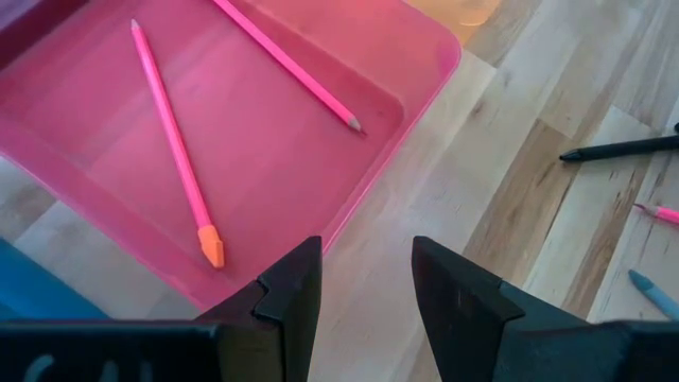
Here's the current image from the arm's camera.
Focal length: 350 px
1. what's the side-to-side gap from the fingers to the pink bin @ [244, 138]
Use millimetres.
76 millimetres left
2. From what the wrist cam shows, up or down to be dead-on the pink bin @ [244, 138]?
up
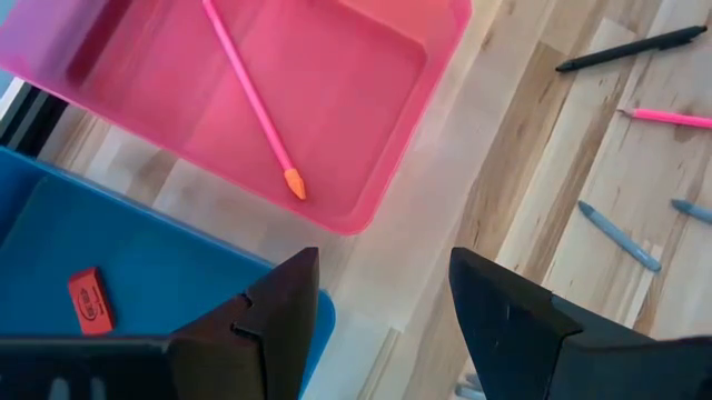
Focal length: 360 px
3. what's the side-to-side gap from the fingers to the red eraser @ [90, 300]
Use millimetres.
209 millimetres left
4. From what the wrist cam shows, up or down to be dead-on the pink pencil @ [261, 116]?
up
